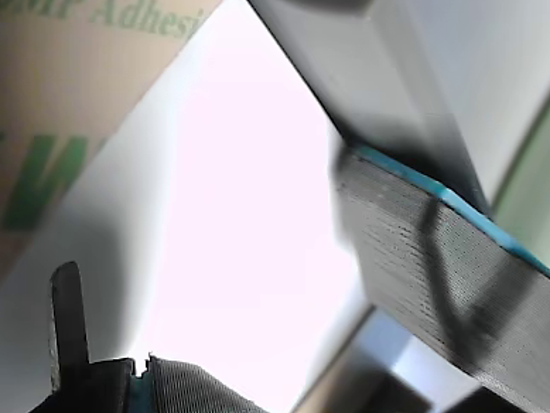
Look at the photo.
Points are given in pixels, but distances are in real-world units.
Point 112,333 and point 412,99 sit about 5.0 cm from each other.
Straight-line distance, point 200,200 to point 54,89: 3.6 cm.
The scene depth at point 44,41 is 9.1 cm.
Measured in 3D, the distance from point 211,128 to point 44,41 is 3.4 cm.
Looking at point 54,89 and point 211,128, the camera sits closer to point 54,89.
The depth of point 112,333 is 12.9 cm.
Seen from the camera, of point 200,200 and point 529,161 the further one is point 529,161.
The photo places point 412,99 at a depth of 12.5 cm.
